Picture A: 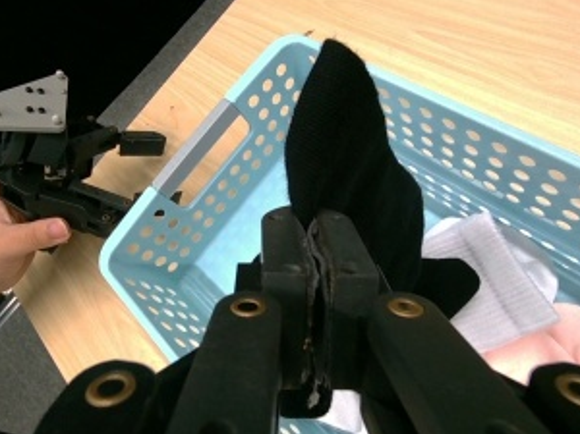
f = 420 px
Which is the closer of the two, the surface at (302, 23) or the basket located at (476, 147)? basket located at (476, 147)
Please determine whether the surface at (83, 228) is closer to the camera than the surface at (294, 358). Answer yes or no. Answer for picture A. No.
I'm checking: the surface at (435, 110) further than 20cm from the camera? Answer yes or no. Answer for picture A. Yes.
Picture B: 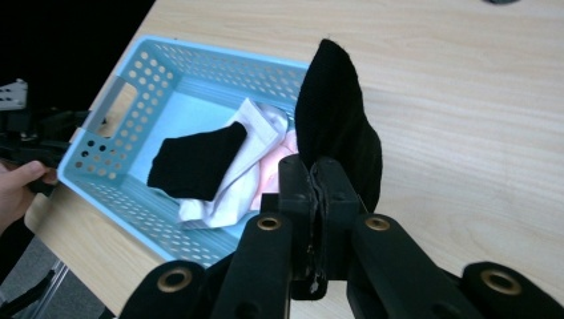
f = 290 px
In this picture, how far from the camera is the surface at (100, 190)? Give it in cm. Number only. 34.7
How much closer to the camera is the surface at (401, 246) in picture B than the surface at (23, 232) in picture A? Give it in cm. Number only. 23.6
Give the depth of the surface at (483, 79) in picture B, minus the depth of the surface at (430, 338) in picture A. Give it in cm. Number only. 21.7
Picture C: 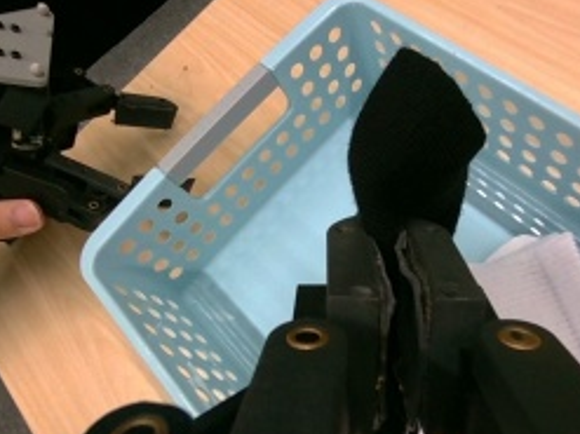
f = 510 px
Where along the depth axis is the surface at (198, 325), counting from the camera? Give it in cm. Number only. 31.5
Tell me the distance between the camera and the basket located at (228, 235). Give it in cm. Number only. 33.3
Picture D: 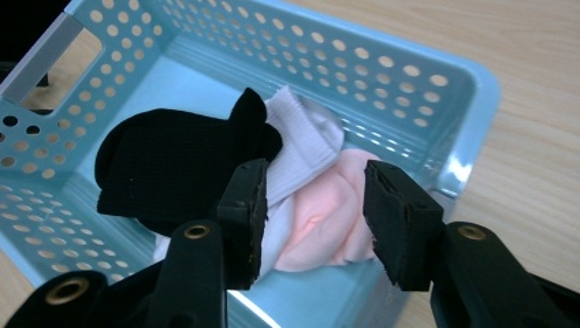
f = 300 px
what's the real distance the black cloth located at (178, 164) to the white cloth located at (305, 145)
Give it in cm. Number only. 9.6
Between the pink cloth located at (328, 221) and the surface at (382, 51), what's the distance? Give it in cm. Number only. 10.7
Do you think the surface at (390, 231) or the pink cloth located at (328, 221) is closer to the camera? surface at (390, 231)
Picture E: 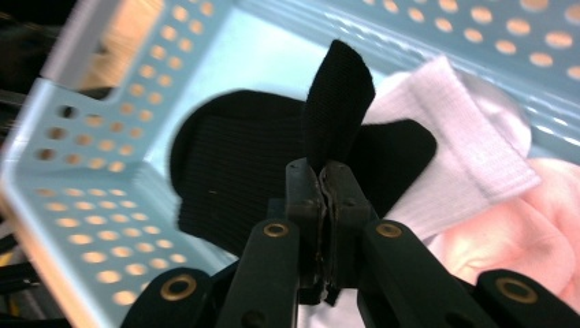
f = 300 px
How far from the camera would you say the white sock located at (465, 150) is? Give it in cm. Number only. 13.1
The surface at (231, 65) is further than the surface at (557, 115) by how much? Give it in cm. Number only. 7.9
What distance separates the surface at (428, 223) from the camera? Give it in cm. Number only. 13.6
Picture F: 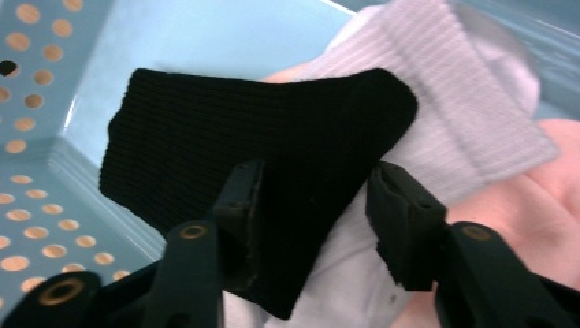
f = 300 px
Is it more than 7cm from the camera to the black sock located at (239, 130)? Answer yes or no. Yes.
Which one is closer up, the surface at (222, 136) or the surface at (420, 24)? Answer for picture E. surface at (420, 24)
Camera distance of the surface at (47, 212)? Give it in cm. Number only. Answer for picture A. 29.9
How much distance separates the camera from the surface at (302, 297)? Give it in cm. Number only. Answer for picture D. 20.0
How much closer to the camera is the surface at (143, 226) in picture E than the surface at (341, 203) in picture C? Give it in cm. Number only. 12.4
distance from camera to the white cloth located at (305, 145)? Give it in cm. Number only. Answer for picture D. 20.5
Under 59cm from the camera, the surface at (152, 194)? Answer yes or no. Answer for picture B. Yes.
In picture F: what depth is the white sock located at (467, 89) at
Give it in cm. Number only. 9.4
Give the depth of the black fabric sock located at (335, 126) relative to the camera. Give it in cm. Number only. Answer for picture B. 11.7
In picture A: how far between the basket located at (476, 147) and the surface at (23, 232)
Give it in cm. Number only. 31.1
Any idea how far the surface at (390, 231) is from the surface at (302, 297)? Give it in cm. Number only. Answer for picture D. 14.2
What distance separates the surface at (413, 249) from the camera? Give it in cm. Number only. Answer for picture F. 6.9
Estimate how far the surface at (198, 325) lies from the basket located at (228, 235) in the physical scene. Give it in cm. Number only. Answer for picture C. 5.9
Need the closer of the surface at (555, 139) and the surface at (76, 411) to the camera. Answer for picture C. surface at (555, 139)
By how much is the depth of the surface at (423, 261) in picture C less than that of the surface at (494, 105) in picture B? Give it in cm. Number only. 18.6
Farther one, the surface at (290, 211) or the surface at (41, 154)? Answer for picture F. surface at (41, 154)
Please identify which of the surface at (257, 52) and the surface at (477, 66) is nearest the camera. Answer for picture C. surface at (477, 66)
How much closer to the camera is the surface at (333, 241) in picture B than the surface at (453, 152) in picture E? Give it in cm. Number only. 5.6
